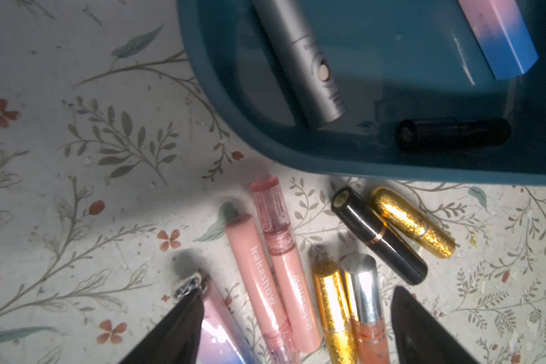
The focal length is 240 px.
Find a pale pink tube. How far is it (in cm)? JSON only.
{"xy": [242, 231], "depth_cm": 13.0}
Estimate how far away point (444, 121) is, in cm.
15.3
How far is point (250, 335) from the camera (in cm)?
15.2
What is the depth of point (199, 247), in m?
0.14
